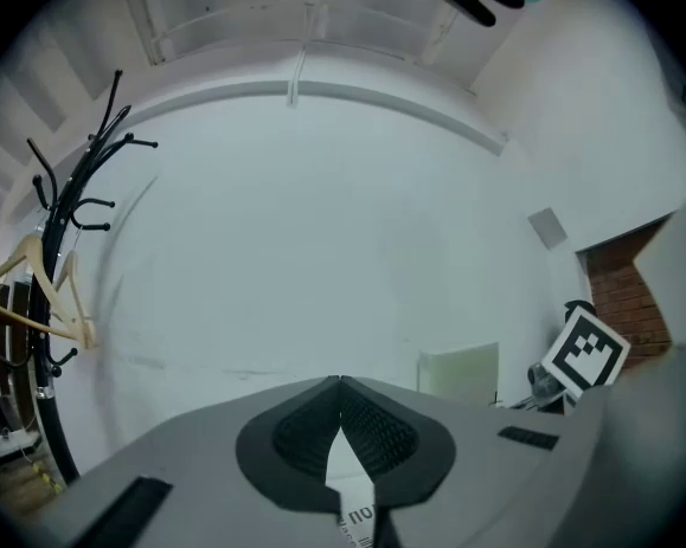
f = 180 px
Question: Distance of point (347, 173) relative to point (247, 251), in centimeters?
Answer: 37.2cm

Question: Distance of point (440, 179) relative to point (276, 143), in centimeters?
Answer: 59.8cm

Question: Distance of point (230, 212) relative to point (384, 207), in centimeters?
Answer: 42.4cm

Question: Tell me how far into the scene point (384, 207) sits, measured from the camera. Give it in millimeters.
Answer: 504mm

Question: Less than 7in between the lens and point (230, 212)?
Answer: No

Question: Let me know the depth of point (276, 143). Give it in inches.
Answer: 20.0in

